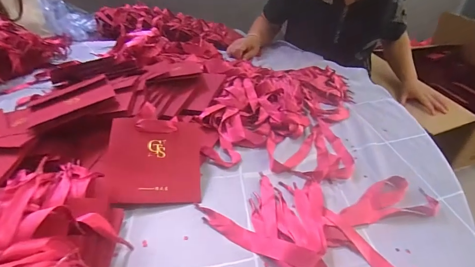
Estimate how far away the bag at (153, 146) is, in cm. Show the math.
Edges: (148, 102), (148, 203)
Actual span ≈ 15.9 cm
Apparent span = 203 − 102 = 101 px
Focal length ≈ 290 px
Distance from the camera = focal length × actual span ÷ apparent span = 290 × 15.9 ÷ 101 = 45.7 cm
